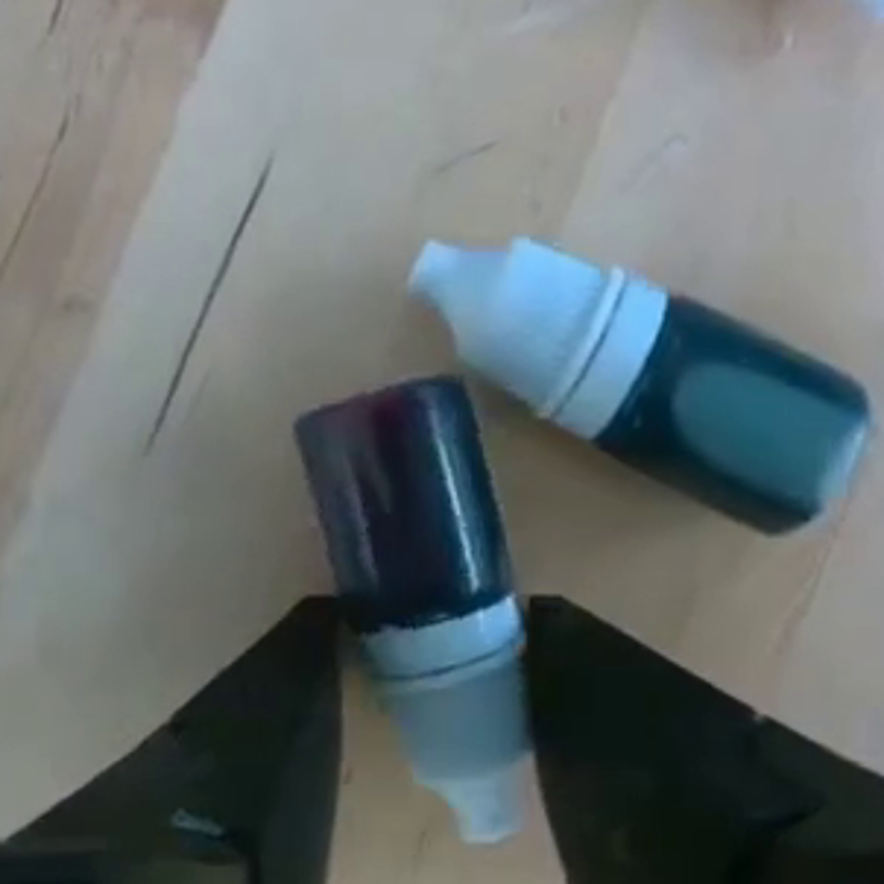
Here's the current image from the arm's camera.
At full length, the teal bottle measures close to 49 millimetres.
To grasp the teal bottle, the gripper must open about 16 millimetres.
From the lens, the teal bottle is about 90 millimetres away.
